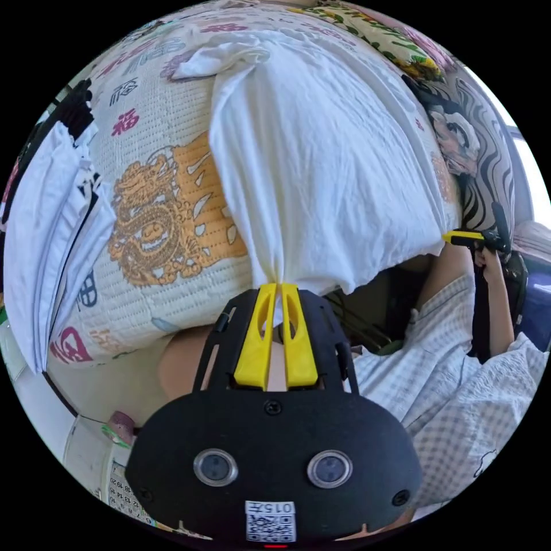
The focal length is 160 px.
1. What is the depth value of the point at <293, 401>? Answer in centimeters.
~4.7 centimeters.
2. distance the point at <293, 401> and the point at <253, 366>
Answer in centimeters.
~2.5 centimeters.
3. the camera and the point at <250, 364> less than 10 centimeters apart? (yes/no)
Yes.
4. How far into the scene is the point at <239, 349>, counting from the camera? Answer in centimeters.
~7.3 centimeters.
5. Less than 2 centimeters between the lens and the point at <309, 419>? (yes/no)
No.
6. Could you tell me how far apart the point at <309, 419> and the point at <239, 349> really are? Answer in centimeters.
~4.5 centimeters.
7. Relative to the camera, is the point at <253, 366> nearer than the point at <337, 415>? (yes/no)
No.
